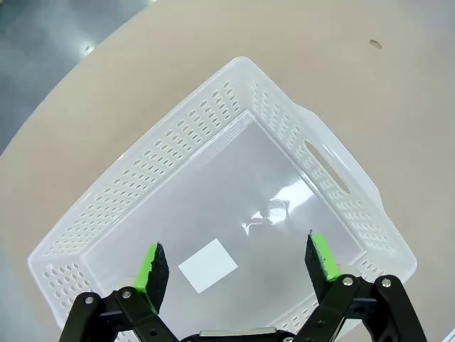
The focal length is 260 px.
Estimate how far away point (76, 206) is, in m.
0.191
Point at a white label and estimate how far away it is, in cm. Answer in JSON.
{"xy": [207, 266], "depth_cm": 24.3}
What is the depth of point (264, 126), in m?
0.247
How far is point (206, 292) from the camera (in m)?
0.240
